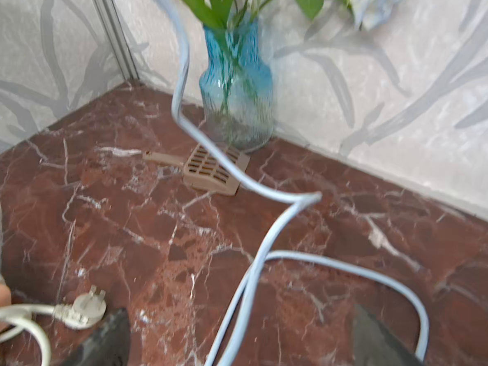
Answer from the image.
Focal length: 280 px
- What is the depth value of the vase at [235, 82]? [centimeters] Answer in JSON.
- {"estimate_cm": 43.6}
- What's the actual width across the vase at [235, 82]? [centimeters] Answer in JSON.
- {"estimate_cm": 11.6}
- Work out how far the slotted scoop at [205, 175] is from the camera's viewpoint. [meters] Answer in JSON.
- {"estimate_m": 0.437}
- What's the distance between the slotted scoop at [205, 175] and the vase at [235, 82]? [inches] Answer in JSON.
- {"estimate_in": 5.7}
